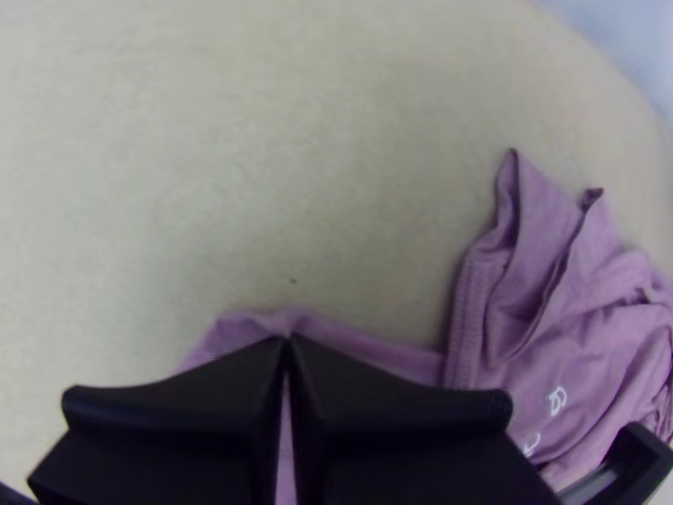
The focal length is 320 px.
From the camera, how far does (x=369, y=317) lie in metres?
0.126

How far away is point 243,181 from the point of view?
0.119 m

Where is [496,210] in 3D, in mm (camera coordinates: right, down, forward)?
(80, -20, 144)

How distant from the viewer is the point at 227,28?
0.123 m

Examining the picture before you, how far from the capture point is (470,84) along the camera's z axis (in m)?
0.149

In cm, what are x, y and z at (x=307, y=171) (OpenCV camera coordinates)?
(-1.1, -3.2, 12.5)

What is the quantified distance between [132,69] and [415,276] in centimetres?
16.0

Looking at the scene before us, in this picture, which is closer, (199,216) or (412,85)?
(199,216)

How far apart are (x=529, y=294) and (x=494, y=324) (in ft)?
0.088

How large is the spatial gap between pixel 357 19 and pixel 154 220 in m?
0.142

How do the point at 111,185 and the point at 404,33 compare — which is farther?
the point at 404,33

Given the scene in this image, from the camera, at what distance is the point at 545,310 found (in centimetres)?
14.0

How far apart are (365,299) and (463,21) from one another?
0.598 feet

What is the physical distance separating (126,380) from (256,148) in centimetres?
10.9

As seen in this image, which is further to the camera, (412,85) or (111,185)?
(412,85)

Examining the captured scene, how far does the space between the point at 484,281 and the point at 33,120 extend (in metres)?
0.233

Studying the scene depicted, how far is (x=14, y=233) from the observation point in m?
0.093

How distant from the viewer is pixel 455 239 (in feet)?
0.451

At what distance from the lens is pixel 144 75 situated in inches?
4.43

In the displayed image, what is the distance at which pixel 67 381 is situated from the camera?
0.095 metres

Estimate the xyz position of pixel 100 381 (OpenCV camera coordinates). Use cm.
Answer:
(-9.6, 5.4, 9.9)
